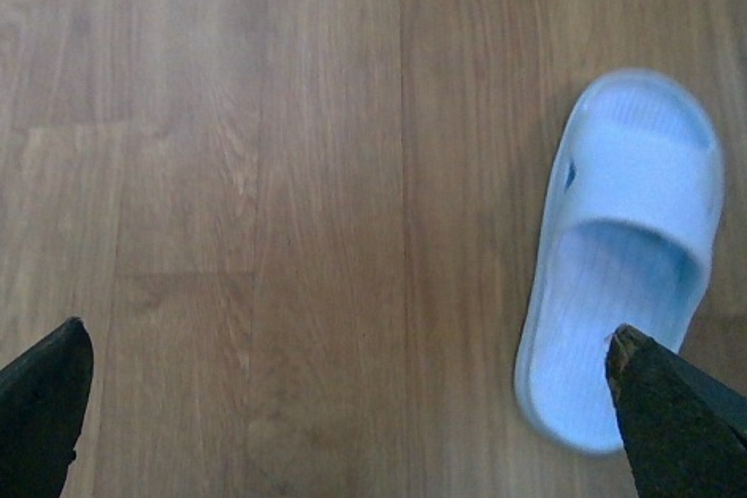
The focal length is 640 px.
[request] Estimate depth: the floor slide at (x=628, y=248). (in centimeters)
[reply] Roughly 39.2 cm.
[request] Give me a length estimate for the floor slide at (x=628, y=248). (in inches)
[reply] Roughly 9.9 in.
